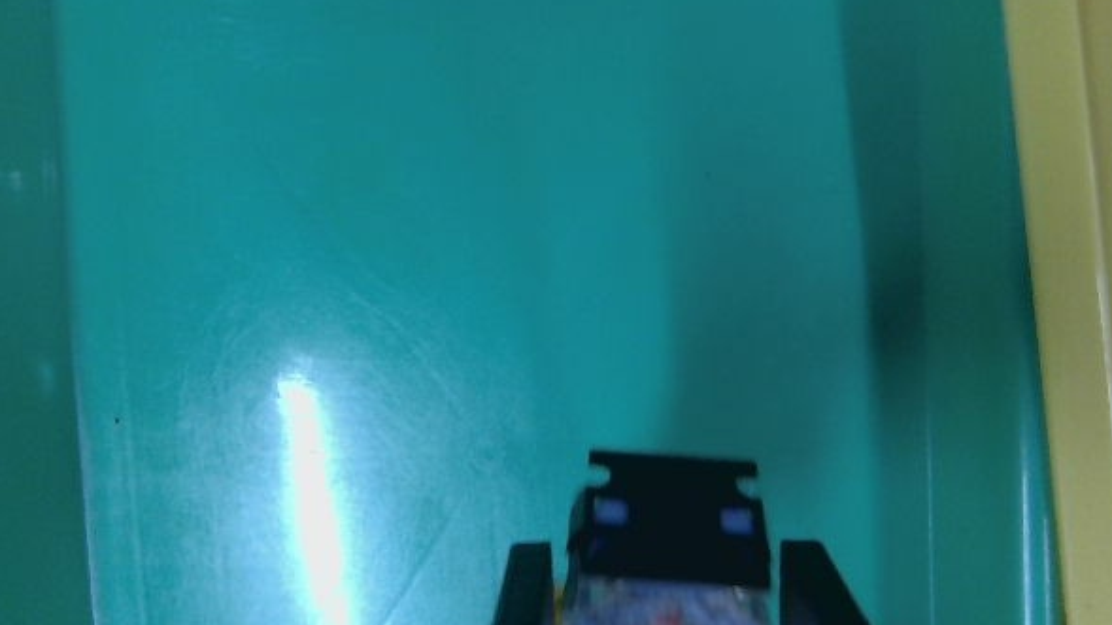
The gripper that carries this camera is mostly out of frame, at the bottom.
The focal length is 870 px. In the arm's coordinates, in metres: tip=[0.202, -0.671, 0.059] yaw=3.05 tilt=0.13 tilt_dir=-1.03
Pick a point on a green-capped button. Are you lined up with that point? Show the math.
Green-capped button: pixel (663, 599)
Going straight down, the gripper lands at: (667, 599)
Offset right in the picture ≈ -0.001 m
Offset up in the picture ≈ 0.009 m
Picture right, in the arm's axes = (cos(yaw), sin(yaw)) = (cos(3.05), sin(3.05)) = (-0.996, 0.091)
Picture up, in the arm's axes = (-sin(yaw), cos(yaw)) = (-0.091, -0.996)
Move = offset right × picture right + offset up × picture up = -0.001 × (-0.996, 0.091) + 0.009 × (-0.091, -0.996) = (0.000, -0.009) m
New position = tip + move = (0.202, -0.671) + (0.000, -0.009) = (0.202, -0.680) m
Distance to move = √(0.000² + (-0.009)²) = 0.009 m
Lined up (within 0.02 m)? 0.009 < 0.02, so yes
